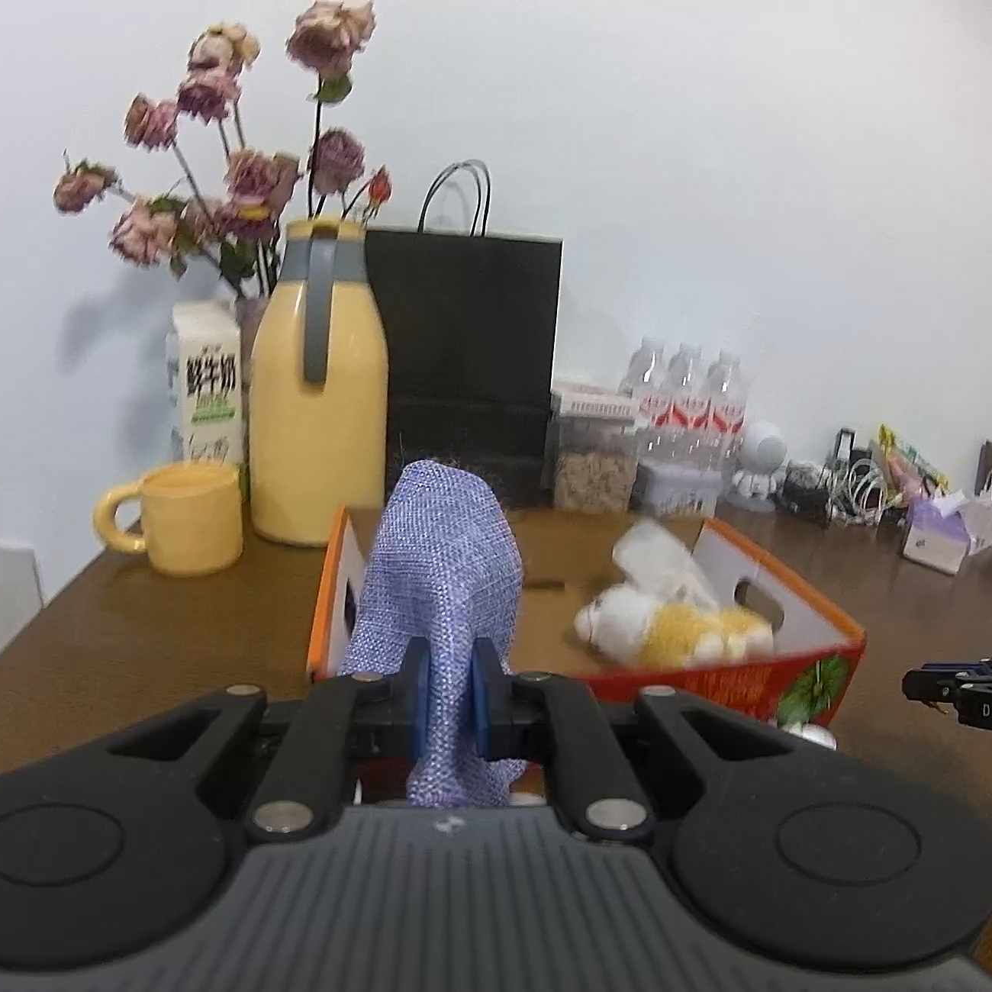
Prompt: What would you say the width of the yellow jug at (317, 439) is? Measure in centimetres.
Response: 13.1 cm

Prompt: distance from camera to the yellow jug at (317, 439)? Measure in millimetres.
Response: 519 mm

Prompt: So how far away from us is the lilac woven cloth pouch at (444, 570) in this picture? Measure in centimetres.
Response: 14.0 cm

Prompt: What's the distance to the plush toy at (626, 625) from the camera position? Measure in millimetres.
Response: 358 mm

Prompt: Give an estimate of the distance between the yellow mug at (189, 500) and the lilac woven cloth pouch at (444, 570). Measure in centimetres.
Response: 38.1 cm

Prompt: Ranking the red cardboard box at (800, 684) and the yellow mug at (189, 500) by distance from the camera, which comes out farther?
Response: the yellow mug

